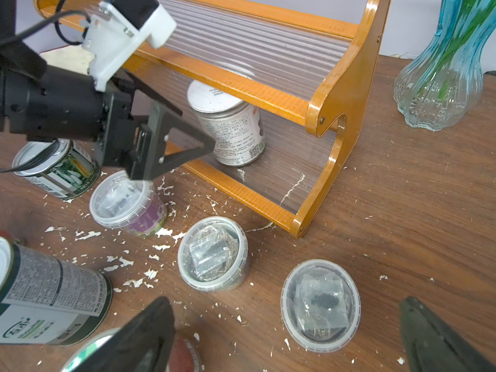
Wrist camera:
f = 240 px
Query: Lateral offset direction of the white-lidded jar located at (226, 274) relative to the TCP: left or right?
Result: Easy: left.
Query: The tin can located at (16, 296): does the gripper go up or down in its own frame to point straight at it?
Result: You'd move down.
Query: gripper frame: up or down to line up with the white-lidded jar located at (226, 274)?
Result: The gripper should go down.
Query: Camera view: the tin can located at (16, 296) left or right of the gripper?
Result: Left.
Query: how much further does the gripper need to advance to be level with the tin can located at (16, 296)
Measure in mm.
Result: Close to 66 millimetres.
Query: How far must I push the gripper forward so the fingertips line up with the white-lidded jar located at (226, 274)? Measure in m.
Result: Close to 0.099 metres.
